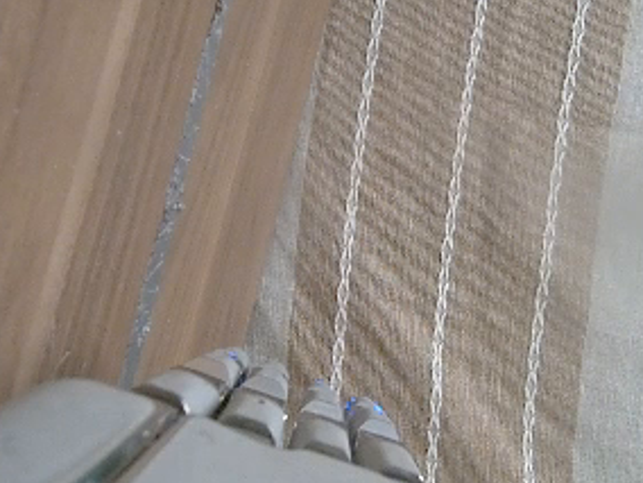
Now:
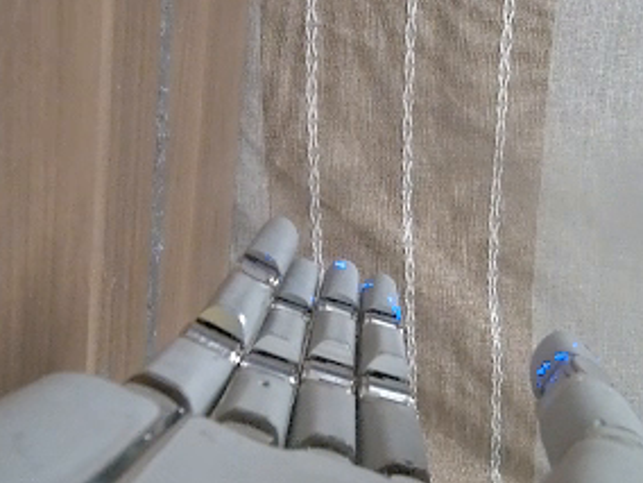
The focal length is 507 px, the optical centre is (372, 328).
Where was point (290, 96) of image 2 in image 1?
[330, 205]
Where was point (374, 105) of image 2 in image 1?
[414, 222]
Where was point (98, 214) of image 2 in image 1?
[56, 267]
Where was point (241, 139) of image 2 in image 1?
[271, 239]
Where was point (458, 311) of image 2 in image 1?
[487, 453]
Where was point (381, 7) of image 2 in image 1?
[431, 132]
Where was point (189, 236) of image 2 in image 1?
[189, 325]
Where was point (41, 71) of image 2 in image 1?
out of view
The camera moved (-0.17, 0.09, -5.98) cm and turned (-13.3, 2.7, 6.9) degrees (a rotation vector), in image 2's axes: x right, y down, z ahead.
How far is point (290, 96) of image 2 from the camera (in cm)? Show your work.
Match in image 1: (330, 205)
Lens distortion: small, but non-square pixels can throw off triangulation
Depth ≈ 52.6 cm
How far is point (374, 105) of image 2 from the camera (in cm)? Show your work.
Match in image 1: (414, 222)
Lens distortion: small, but non-square pixels can throw off triangulation
Depth ≈ 53.6 cm
